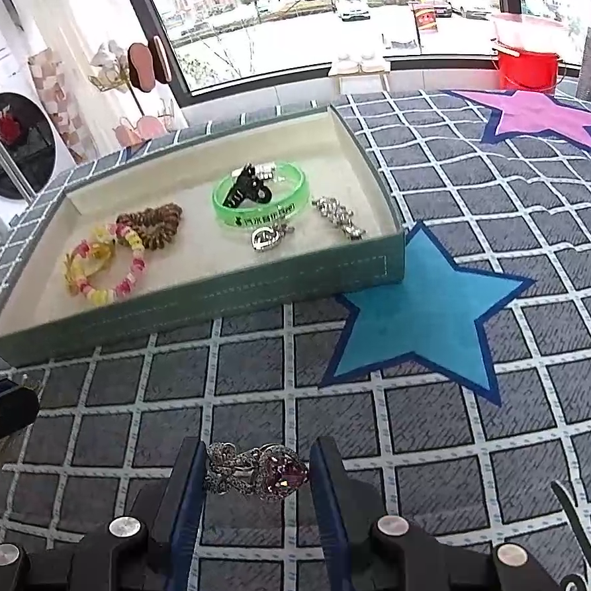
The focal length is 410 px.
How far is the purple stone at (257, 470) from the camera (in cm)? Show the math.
True size ≈ 1.6 cm
Endpoints: (255, 495), (259, 447)
Size in pixels = √((259 − 255)² + (495 − 447)²) = 48 px
Depth = focal length × true size / size in pixels = 410 × 1.6 / 48 = 13.7 cm
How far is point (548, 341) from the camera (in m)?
0.172
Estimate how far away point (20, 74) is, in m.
1.270
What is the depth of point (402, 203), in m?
0.265
